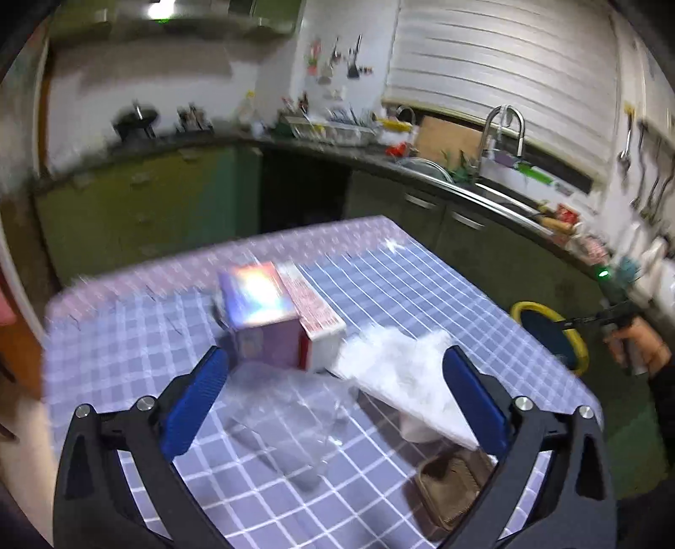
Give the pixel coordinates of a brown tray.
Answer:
(452,486)

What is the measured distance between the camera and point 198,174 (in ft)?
4.191

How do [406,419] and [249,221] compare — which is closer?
[406,419]

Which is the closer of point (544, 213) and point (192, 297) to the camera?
point (192, 297)

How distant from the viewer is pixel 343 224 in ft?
1.576

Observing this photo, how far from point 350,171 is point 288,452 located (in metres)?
0.988

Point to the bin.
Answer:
[580,342]

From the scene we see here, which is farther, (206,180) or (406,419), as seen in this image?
(206,180)

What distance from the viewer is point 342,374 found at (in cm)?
24.0

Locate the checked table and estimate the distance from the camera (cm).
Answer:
(127, 338), 21.2 cm

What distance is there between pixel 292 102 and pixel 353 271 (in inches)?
68.69

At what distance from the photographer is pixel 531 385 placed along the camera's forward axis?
244 millimetres

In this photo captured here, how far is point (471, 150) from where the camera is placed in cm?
104.1

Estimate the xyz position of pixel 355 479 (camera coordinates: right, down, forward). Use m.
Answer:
(0.017, 0.157, 0.157)

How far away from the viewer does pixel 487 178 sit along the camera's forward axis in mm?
1091

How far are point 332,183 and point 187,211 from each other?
90.8 cm

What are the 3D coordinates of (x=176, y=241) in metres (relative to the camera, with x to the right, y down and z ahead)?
(-0.964, -0.221, 1.370)

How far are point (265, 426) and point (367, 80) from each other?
1.765 metres

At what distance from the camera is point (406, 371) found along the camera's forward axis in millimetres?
203

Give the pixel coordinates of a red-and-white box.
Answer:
[314, 313]

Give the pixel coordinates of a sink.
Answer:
[500,196]

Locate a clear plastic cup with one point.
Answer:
[287, 418]

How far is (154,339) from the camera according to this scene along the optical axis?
22.6 cm
